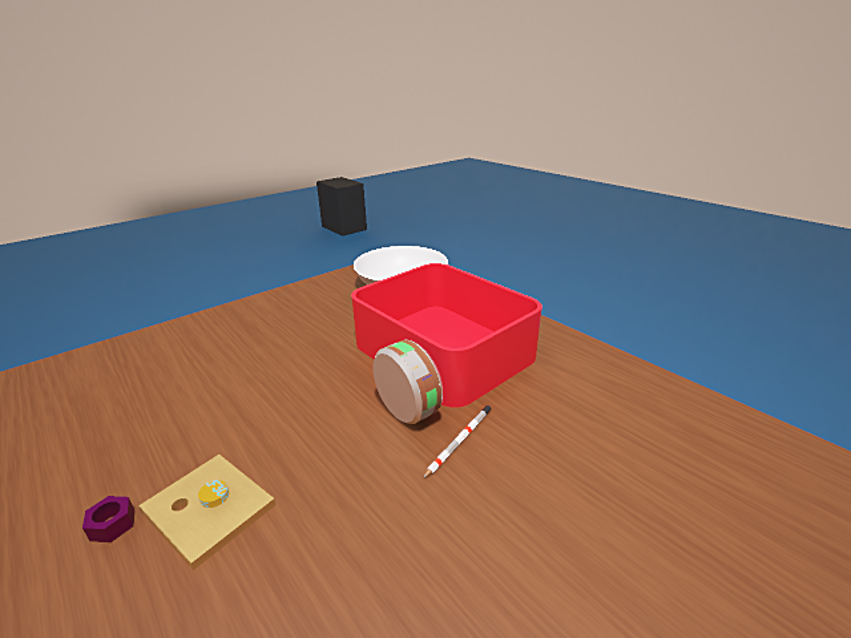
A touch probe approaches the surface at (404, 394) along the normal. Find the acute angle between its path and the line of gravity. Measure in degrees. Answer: Approx. 90°
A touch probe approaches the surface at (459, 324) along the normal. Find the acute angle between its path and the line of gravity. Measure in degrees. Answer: Approx. 1°
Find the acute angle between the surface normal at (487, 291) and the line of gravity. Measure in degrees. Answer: Approx. 89°
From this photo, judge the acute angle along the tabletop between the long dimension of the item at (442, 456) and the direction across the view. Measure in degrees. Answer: Approx. 54°
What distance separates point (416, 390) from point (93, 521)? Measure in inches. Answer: Approx. 11.4 in
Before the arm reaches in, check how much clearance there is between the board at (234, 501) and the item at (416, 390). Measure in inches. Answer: Approx. 5.8 in
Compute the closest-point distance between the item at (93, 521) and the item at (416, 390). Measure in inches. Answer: Approx. 9.7 in
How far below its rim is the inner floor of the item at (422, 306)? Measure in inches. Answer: Approx. 2.8 in
